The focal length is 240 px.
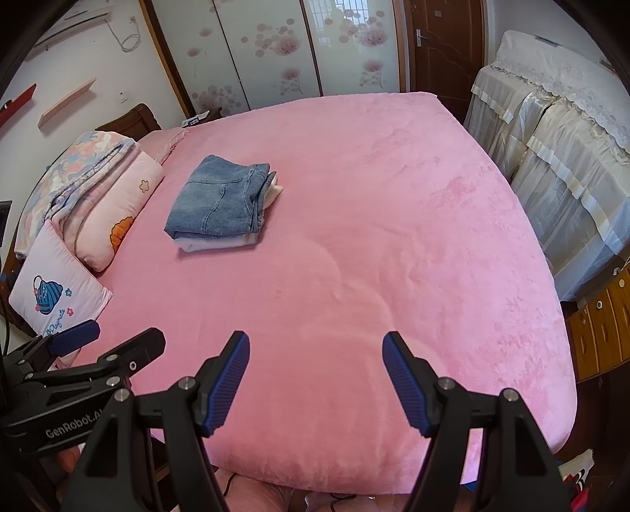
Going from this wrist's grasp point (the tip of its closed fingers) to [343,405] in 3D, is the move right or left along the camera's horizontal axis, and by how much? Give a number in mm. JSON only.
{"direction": "right", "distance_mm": 47}

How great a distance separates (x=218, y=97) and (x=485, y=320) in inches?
103.75

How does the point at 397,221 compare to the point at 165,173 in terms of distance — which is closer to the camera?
the point at 397,221

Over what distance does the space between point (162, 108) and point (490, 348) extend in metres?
2.71

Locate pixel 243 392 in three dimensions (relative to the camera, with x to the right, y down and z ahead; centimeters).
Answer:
(-13.9, 23.6, 41.2)

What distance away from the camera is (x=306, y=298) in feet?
1.65

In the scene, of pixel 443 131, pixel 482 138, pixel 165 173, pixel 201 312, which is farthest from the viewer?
pixel 482 138

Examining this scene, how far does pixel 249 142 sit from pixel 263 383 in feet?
3.46

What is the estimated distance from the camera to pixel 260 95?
1.79 m

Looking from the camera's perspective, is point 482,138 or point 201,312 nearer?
point 201,312

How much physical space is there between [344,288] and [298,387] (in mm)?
224

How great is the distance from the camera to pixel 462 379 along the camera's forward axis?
35.3 cm

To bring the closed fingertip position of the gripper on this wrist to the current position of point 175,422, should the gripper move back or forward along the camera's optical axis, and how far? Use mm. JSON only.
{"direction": "back", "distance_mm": 73}

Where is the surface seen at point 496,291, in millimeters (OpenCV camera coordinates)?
(399, 46, 419)

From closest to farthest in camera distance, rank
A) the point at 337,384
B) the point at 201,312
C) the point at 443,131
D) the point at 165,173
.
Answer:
the point at 337,384 → the point at 201,312 → the point at 443,131 → the point at 165,173

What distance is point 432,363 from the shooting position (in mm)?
383

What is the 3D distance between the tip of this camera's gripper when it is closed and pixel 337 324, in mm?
341

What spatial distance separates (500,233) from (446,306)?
11.31 inches

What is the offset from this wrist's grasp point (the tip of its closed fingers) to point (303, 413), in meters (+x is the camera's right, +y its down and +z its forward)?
(-0.022, 0.218, 0.247)

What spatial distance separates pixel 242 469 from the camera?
0.34m

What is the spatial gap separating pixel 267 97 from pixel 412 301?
2.27 m

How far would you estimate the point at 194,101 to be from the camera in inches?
70.58

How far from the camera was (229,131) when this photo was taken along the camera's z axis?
1.18m

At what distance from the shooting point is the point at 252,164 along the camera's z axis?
882mm

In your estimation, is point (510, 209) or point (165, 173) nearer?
point (510, 209)

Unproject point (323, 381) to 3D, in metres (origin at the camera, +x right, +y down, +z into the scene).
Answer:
(0.014, 0.199, 0.402)

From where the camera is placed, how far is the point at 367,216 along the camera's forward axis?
23.70 inches
